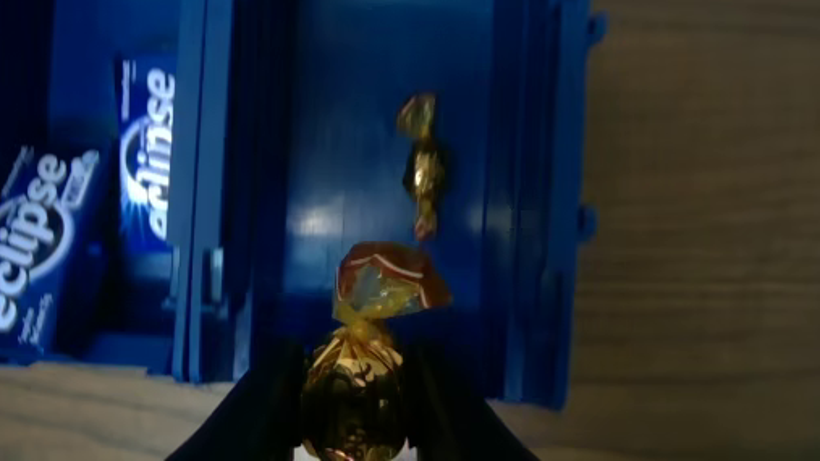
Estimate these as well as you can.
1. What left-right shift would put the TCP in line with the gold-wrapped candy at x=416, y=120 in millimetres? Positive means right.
+18
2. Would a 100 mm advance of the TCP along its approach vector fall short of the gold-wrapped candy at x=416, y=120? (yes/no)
yes
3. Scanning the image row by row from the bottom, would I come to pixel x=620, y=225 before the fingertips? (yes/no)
no
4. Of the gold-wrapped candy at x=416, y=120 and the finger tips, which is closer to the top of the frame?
the gold-wrapped candy at x=416, y=120
